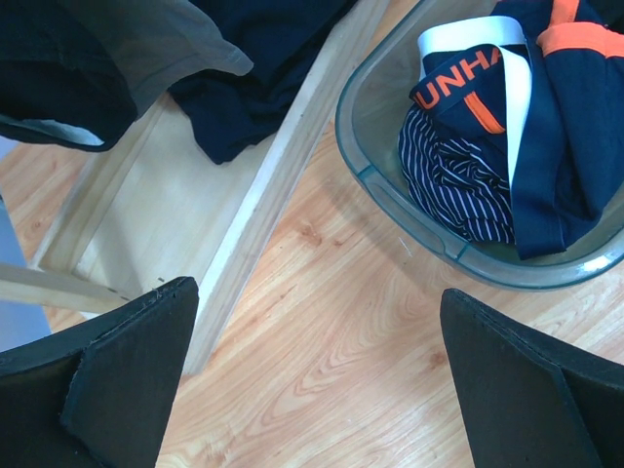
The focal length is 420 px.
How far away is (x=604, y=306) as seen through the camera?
0.327 metres

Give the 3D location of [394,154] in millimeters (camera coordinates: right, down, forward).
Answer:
(82, -79, 418)

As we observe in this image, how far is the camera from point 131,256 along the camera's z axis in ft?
1.617

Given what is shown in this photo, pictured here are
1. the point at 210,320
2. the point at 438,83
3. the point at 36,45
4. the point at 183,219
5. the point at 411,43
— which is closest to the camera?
the point at 36,45

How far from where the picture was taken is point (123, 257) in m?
0.497

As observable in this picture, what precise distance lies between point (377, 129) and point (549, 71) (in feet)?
0.483

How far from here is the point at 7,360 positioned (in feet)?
0.245

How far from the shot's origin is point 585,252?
0.276 metres

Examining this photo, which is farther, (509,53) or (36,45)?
(509,53)

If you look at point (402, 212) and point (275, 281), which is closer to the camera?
point (402, 212)

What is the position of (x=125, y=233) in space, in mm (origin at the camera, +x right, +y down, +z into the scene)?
(-224, -1, 506)

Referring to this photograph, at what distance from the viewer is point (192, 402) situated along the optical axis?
42.2 cm

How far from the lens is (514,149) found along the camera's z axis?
0.300 metres

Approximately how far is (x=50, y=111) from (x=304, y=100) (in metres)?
0.222

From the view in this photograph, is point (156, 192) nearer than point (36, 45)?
No

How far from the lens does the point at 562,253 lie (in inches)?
11.36

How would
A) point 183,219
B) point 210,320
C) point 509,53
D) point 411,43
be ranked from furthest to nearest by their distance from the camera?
point 183,219
point 210,320
point 411,43
point 509,53

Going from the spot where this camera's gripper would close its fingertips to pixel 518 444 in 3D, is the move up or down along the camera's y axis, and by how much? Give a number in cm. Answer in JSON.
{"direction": "down", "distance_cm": 2.5}

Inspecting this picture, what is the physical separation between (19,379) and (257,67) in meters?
0.394

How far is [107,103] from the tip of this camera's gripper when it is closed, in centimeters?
19.7

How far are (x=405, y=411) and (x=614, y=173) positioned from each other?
24.1 cm

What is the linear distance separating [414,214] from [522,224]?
0.075 meters

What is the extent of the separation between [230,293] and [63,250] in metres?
0.226

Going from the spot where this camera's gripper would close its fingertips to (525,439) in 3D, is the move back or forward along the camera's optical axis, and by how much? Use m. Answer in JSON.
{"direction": "back", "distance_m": 0.063}

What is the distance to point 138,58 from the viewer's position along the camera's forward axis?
0.811ft

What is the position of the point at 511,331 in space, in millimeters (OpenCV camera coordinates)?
(48, 23, 99)

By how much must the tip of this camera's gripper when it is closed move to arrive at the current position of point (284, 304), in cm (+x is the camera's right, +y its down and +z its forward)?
(-3.0, 5.0, 26.9)
